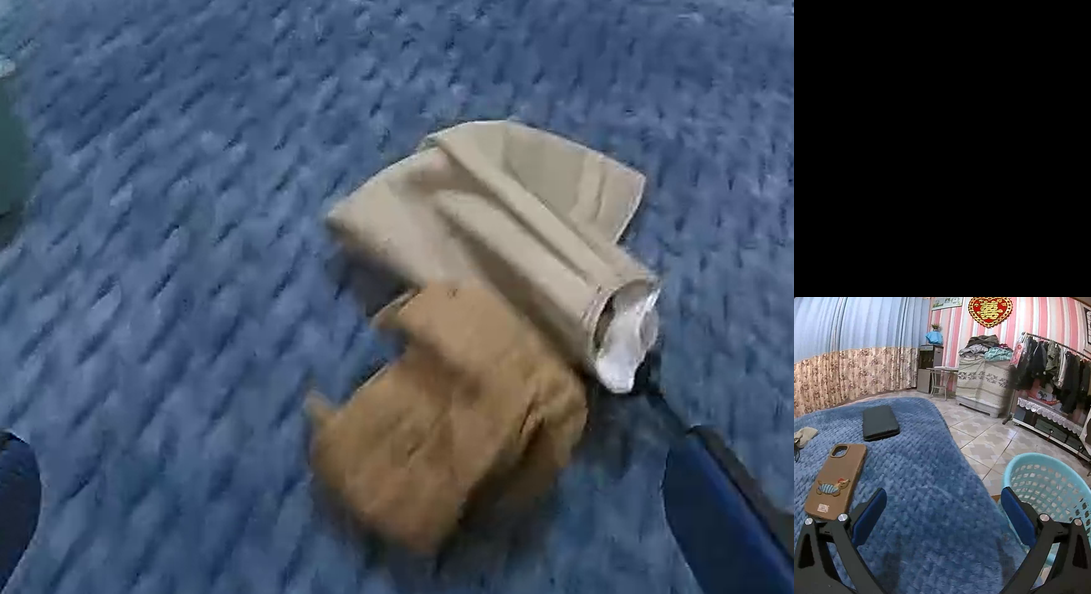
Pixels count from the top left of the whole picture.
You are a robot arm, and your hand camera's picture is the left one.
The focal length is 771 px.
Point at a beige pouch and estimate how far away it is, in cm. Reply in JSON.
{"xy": [511, 206], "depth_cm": 17.9}
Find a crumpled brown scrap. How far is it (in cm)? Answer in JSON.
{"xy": [448, 429], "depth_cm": 12.8}
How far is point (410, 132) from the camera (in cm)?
23.7
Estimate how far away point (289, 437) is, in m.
0.157
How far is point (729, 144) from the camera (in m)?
0.253
